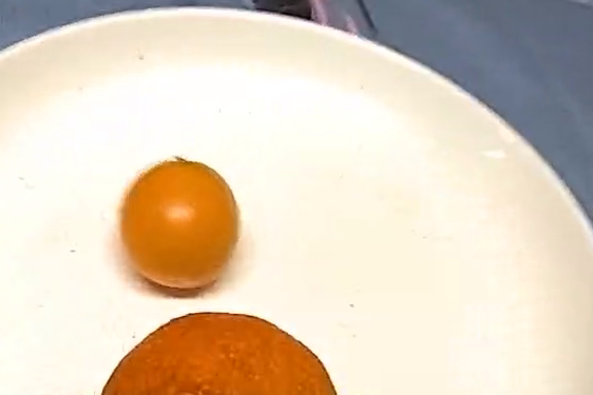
**Question:** If something struck the white plate at (494, 238) on its left as seen in the photo, would the white plate at (494, 238) move toward the edge or the middle of the frame?
**Answer:** The edge.

**Question:** After mirroring the image top-to-bottom, is the small orange fruit at (179, 224) on the left or right side?
**Answer:** Left.

